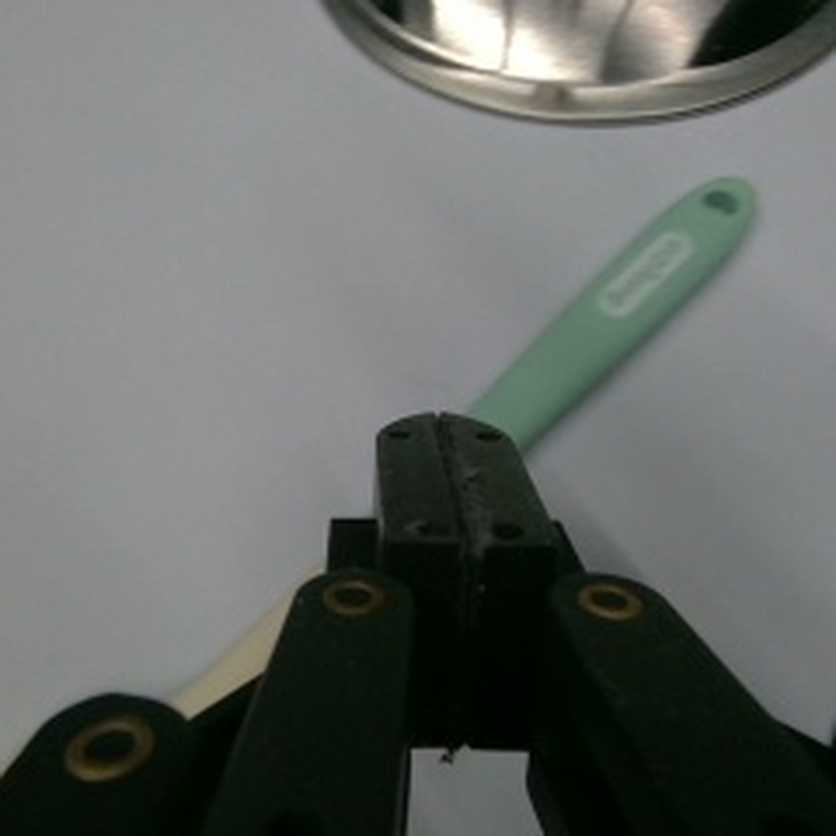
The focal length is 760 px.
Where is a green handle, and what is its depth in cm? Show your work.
Location: (607, 311)
Edges: (591, 283), (645, 337)
Span in the image = sqrt((645 - 591)**2 + (337 - 283)**2) = 76 px
Real span ~ 1.5 cm
Depth = focal length * real span / span in the image = 760 * 1.5 / 76 = 15.0 cm
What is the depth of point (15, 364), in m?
0.16
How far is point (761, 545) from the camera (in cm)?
13.0
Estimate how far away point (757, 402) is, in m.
0.14
